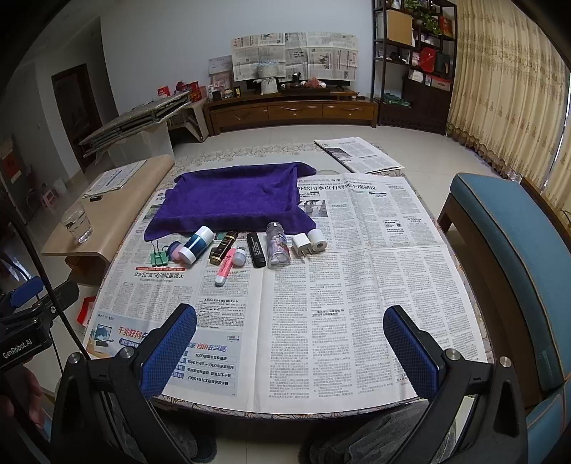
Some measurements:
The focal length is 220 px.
For this image, determine the depth of the surface at (x=377, y=207).
A. 8.9 inches
B. 18.7 inches

B. 18.7 inches

How far away from the viewer does the surface at (x=443, y=115) sit?
A. 150.0 inches
B. 611.9 inches
C. 74.2 inches
D. 302.9 inches

C. 74.2 inches

The surface at (x=200, y=82) and the surface at (x=443, y=115): distance?
A. 220.8 inches
B. 117.5 inches

B. 117.5 inches

